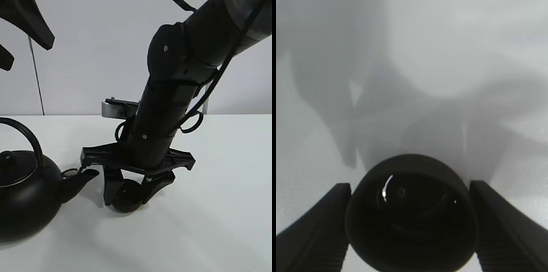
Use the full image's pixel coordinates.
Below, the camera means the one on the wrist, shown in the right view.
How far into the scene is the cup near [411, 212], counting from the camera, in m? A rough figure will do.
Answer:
0.14 m
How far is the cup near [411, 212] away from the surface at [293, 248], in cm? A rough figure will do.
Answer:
7 cm
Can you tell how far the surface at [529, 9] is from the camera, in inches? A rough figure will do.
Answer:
5 in
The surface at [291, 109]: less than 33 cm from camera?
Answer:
yep
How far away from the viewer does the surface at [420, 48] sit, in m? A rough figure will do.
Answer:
0.13 m
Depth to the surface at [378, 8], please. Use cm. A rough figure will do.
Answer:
12 cm
